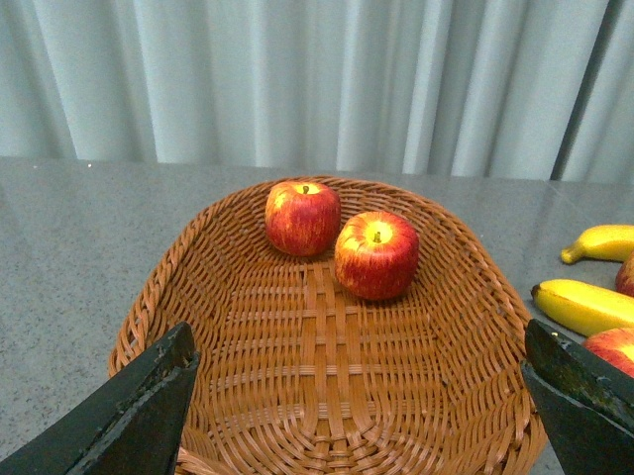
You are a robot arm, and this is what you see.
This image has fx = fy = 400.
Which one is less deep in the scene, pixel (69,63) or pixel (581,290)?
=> Pixel (581,290).
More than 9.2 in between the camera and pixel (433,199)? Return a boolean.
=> True
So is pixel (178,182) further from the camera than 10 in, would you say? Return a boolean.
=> True
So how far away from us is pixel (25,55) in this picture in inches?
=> 23.9 in.
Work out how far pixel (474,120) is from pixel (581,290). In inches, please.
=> 14.6 in.
